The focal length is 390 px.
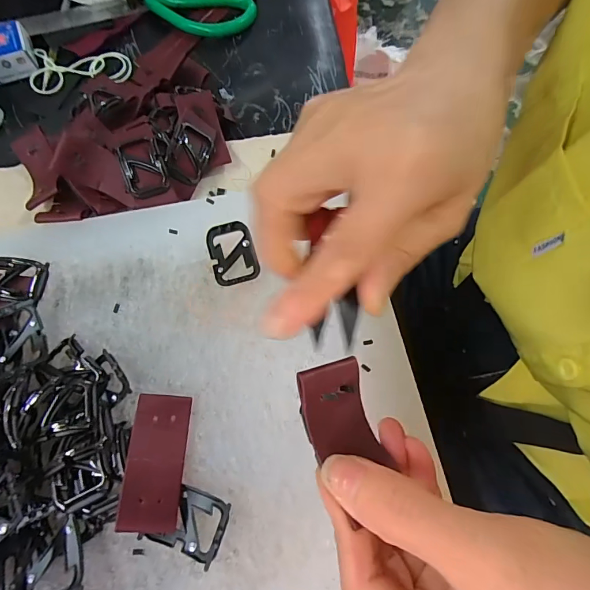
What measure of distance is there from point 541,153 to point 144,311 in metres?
0.256

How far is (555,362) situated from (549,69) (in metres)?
0.182

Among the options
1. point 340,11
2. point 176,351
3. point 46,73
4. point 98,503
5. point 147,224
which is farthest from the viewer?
point 340,11

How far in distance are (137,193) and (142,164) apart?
0.73 inches

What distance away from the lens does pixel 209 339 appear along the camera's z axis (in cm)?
22.4

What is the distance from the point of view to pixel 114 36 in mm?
366

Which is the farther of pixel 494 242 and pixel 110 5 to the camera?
pixel 110 5

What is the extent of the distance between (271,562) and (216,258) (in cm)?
16.4

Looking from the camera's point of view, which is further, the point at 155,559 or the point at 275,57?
the point at 275,57

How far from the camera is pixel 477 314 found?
32.0cm

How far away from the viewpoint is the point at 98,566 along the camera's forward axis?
0.186 metres

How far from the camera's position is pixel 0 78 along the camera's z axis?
337 millimetres

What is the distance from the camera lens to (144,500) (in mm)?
184

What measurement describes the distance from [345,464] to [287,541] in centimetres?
7.9

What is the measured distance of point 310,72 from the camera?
1.140 feet

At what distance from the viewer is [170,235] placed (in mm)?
244

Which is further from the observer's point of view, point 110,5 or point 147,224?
point 110,5

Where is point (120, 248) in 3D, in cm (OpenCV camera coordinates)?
(-10.9, -2.9, 24.3)

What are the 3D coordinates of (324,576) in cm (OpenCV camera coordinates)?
(1.4, 13.5, 18.5)

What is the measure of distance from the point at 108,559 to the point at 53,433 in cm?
6.6

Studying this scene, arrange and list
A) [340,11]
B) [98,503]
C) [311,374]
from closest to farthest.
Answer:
1. [311,374]
2. [98,503]
3. [340,11]

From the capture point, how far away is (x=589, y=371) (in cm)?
19.9

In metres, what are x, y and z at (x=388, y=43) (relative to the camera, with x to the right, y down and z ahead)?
(0.223, -0.599, 0.922)
